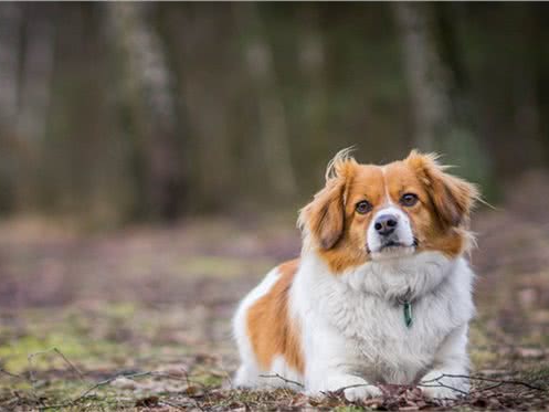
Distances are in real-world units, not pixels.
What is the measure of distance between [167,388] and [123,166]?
473 inches

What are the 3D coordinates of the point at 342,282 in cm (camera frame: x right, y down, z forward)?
(39, 43, 491)

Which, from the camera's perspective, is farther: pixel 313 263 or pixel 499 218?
pixel 499 218

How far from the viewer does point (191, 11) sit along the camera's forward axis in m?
20.7

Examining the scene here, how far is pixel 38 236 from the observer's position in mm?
17845

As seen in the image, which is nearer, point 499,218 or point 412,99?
point 499,218

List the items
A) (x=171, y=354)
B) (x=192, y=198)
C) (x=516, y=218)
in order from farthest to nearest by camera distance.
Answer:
(x=192, y=198)
(x=516, y=218)
(x=171, y=354)

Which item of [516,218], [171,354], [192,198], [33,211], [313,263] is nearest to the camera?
[313,263]

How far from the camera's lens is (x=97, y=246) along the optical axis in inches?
609

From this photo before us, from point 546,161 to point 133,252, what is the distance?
8.81 m

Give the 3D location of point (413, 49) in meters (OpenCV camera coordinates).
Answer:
(2.36, -2.66, 14.64)

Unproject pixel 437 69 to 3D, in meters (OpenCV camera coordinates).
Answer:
(2.74, -2.30, 14.51)

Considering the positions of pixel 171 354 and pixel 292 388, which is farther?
pixel 171 354

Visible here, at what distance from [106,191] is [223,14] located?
498 cm

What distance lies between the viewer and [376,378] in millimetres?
4853

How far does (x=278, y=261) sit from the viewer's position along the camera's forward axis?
12.3 meters

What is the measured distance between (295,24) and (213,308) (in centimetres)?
1096

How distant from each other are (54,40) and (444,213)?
1956cm

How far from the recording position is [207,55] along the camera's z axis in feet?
66.3

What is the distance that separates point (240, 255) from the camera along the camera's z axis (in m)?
13.4

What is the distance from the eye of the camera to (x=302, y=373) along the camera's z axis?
517 centimetres

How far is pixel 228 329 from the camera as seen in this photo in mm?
8413

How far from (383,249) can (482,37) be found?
50.1ft
